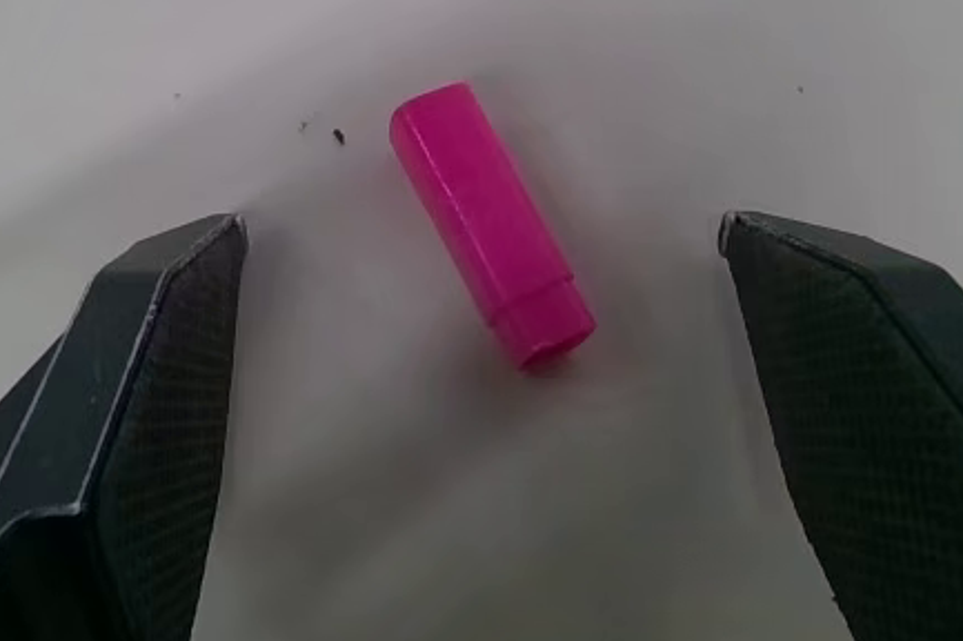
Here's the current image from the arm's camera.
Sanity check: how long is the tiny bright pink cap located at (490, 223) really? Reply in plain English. 1.3 inches or so.
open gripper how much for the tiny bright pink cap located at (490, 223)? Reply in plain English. I'd say 0.4 inches.
